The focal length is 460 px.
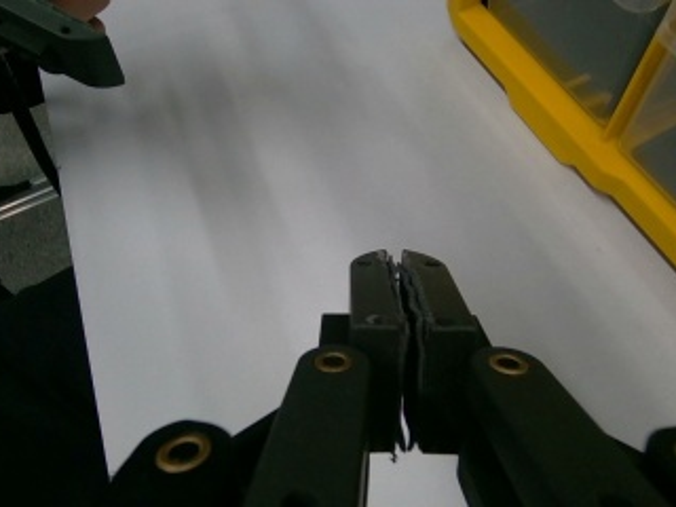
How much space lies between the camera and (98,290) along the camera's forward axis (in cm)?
26.3

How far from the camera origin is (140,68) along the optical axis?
33.9 centimetres

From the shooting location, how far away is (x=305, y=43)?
322mm

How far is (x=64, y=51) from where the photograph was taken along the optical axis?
0.147m

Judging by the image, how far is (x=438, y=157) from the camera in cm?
26.2

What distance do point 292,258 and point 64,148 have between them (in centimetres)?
18.9

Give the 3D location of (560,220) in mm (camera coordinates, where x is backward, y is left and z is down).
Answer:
(-232, -114, -17)

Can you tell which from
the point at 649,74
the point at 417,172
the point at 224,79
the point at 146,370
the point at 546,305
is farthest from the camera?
the point at 224,79

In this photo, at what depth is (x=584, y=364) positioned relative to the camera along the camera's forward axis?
0.657 feet

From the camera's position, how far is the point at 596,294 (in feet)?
0.697

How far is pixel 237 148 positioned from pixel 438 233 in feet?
0.450

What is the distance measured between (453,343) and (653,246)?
0.650 ft

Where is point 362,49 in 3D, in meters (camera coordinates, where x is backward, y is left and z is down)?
(-0.310, -0.017, -0.138)

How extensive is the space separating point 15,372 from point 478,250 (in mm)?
291

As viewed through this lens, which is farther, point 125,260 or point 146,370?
point 125,260

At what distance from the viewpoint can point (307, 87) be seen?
0.995 ft

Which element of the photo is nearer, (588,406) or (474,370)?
(474,370)

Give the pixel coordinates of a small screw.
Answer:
(398, 277)
